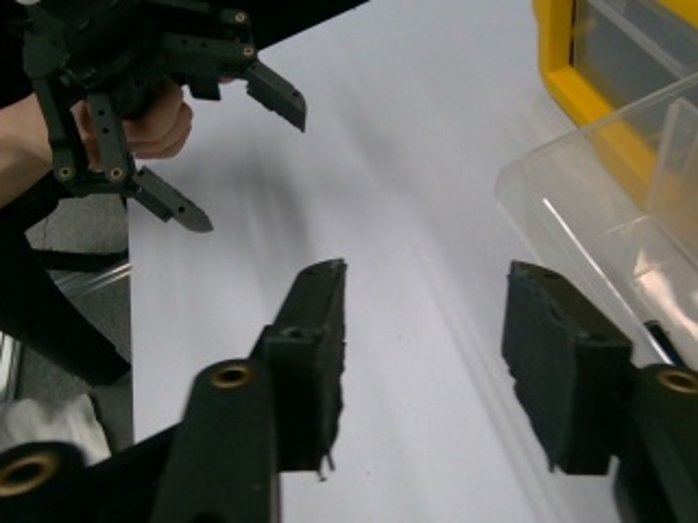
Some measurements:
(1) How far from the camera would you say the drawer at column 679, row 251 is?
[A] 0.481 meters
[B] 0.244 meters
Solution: B
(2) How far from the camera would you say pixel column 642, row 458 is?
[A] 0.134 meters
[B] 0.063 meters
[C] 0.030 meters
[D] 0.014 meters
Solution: B
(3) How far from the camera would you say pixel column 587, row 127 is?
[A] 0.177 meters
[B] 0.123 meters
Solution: A
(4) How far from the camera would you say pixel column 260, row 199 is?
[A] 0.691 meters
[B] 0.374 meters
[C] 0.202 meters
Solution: B
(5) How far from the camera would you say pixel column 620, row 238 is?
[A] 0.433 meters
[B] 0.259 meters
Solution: B
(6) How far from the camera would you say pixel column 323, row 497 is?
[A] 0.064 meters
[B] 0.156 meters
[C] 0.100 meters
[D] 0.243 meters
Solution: D
